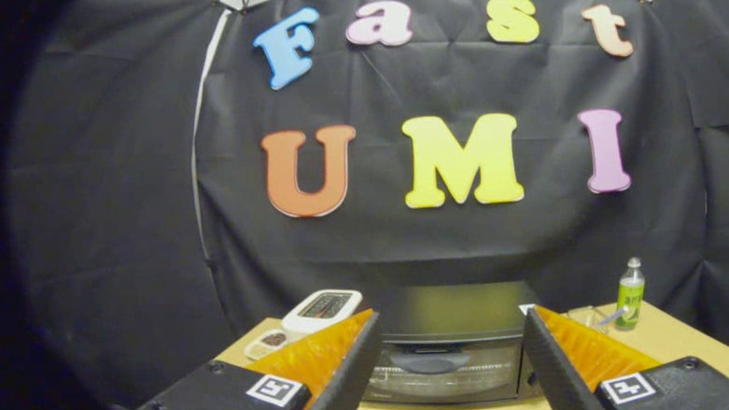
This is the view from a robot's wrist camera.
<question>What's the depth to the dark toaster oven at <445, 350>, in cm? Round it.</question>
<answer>Maybe 34 cm.</answer>
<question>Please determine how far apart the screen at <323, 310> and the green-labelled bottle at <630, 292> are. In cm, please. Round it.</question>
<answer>Best guess: 64 cm.</answer>
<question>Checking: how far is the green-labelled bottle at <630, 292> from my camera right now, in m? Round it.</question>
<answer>0.43 m or so.</answer>
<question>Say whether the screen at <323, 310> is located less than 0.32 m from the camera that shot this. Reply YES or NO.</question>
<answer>NO.</answer>
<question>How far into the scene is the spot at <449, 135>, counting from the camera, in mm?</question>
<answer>Somewhere near 860 mm.</answer>
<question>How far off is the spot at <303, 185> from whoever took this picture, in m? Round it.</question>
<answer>It's 0.93 m away.</answer>
